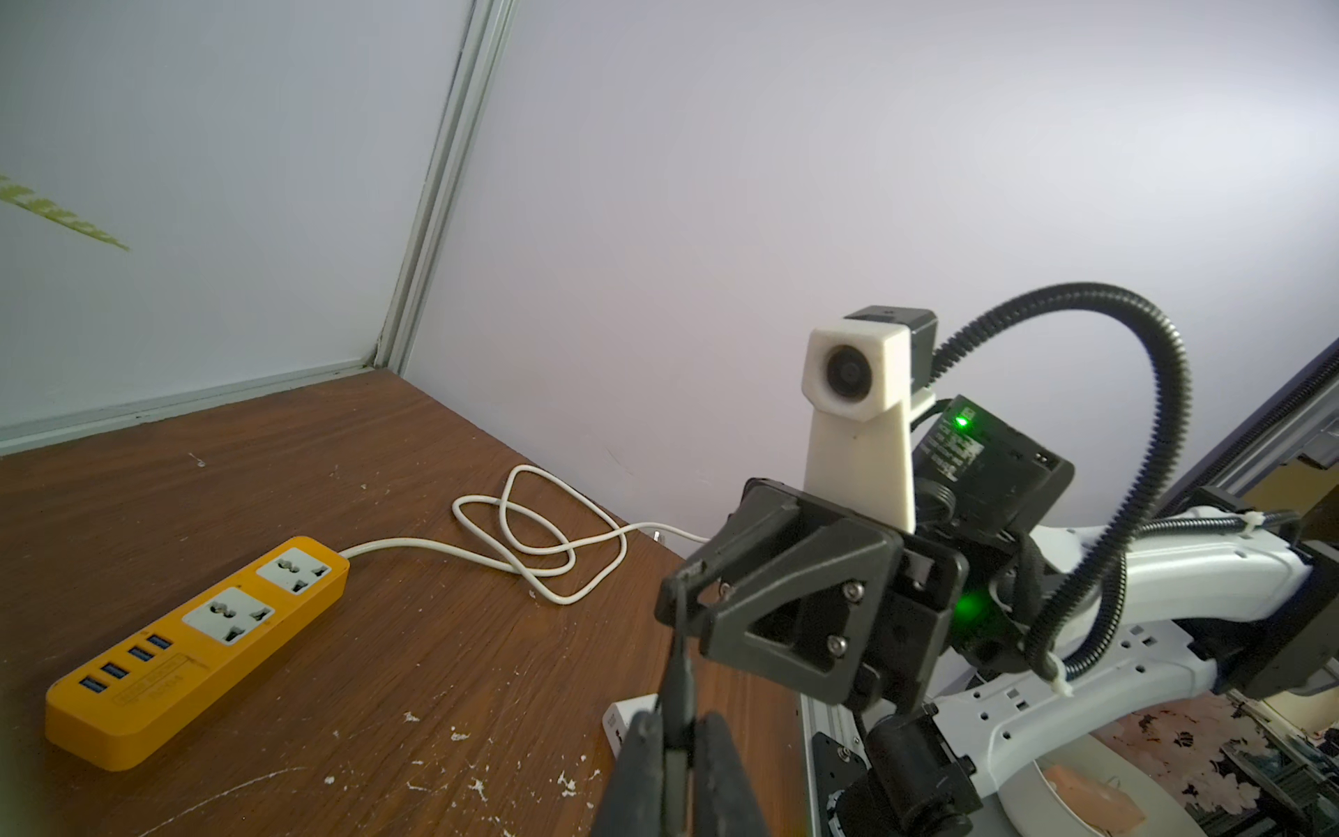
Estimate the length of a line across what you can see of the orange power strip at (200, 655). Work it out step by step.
Actual span ≈ 5.8 cm
Edge pixels: (173, 610), (224, 694)
Span in pixels = √((224 - 173)² + (694 - 610)²) = 98 px
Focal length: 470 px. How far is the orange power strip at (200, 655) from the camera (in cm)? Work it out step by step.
Distance = focal length × actual span / span in pixels = 470 × 5.8 / 98 = 27.8 cm
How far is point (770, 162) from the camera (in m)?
0.546
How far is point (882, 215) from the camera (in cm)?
54.0
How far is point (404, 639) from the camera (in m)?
0.384
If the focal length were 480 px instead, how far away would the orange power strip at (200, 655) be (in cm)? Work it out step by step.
Distance = focal length × actual span / span in pixels = 480 × 5.8 / 98 = 28.4 cm
